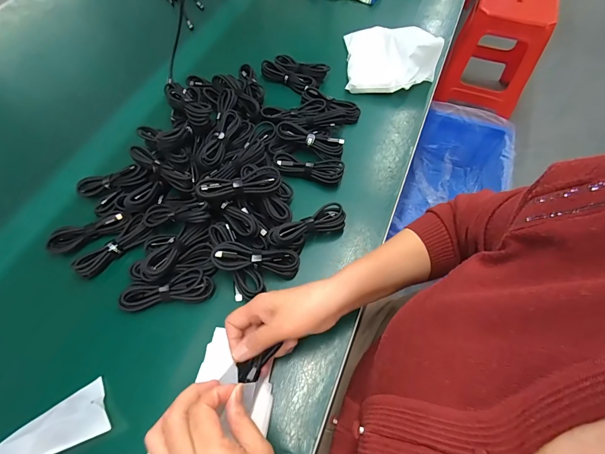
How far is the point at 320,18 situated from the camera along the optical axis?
2.704 ft

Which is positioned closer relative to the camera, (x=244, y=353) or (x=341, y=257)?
(x=244, y=353)

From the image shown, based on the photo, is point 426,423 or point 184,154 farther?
point 184,154

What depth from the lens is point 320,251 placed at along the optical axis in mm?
458

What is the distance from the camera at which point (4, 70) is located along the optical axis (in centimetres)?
66.0

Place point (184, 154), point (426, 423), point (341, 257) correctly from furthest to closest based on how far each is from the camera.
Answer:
point (184, 154), point (341, 257), point (426, 423)

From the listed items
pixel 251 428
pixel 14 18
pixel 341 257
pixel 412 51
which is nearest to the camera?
pixel 251 428

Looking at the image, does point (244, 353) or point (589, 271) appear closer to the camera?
point (589, 271)

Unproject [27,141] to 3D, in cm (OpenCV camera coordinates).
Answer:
(-49.6, -15.4, 58.6)

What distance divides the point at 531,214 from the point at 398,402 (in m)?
0.167

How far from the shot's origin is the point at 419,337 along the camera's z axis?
0.821 ft

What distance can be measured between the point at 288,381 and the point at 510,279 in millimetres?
258

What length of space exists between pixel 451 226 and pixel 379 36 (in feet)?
1.462

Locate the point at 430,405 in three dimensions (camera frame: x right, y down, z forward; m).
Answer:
(0.087, 0.122, 0.221)

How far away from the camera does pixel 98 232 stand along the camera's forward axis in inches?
18.00

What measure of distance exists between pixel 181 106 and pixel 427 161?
125.8cm

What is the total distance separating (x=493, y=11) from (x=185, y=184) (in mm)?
1621

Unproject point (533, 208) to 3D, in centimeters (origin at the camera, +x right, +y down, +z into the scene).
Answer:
(16.6, -1.3, 23.3)

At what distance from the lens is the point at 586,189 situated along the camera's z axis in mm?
210

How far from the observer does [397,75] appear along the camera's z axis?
592mm

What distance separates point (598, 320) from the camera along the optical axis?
17.0 centimetres

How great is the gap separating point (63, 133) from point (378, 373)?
688 mm

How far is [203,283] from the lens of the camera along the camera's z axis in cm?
41.4
